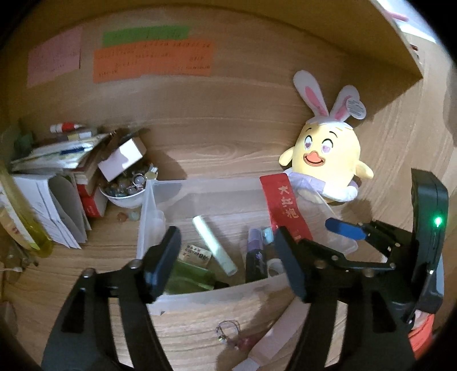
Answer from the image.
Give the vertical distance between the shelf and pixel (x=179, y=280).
4.6 cm
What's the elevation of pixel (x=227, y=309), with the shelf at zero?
0.0 cm
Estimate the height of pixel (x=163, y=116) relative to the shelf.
13.2 cm
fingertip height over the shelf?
11.6 cm
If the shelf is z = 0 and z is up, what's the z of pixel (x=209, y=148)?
6.2 cm
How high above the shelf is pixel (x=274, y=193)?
6.0 cm
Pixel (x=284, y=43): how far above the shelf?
29.8 cm
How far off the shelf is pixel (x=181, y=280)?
4.6 cm
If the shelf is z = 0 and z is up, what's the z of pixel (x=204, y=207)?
1.9 cm
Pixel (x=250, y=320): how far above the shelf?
0.0 cm
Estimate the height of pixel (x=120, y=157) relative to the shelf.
9.8 cm
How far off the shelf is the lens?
22.3 cm
